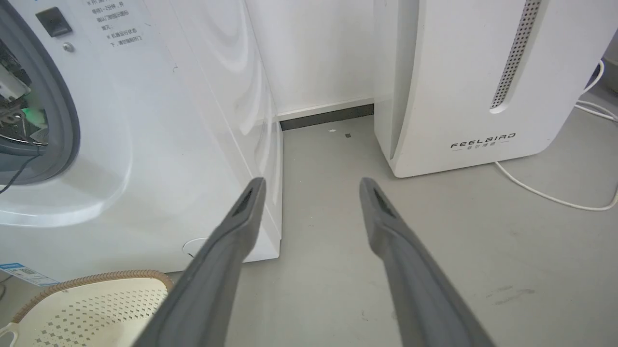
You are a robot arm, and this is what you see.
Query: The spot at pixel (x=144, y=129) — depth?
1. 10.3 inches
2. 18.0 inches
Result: 1. 10.3 inches
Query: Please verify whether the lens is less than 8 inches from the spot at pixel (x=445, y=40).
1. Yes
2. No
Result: 2. No
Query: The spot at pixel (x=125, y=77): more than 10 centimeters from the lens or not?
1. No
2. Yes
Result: 2. Yes
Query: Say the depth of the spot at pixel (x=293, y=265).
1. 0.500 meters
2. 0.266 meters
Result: 1. 0.500 meters
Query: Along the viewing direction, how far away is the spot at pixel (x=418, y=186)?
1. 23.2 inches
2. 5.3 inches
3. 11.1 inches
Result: 1. 23.2 inches
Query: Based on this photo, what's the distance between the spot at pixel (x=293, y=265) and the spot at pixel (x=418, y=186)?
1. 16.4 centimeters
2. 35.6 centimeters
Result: 2. 35.6 centimeters
